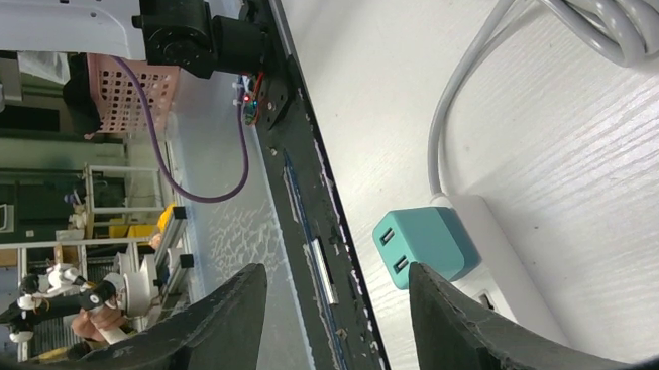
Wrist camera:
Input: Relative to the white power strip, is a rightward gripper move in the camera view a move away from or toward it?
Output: toward
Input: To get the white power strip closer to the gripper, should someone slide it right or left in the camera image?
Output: left
